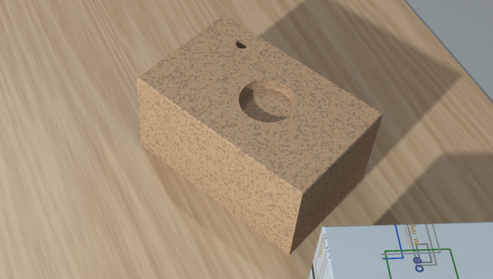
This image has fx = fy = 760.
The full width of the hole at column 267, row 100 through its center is 23 mm.
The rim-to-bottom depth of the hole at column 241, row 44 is 4 mm.
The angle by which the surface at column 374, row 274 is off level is 0 deg.
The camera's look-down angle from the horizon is 51 deg.
